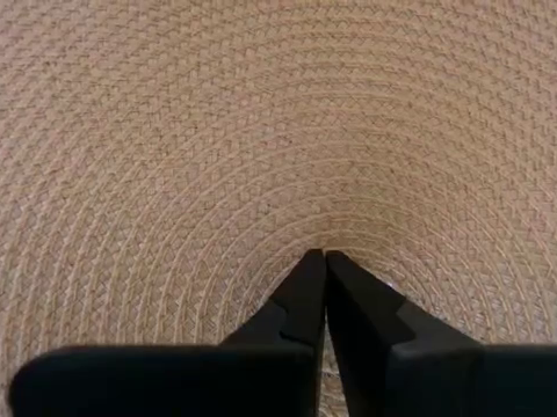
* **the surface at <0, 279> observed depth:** 10.8 cm.
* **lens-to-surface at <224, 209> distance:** 11.0 cm.
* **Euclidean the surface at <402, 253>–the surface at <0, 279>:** 11.4 cm.
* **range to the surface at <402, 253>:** 10.9 cm.
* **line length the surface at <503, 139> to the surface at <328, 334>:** 7.6 cm.
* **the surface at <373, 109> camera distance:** 11.0 cm.
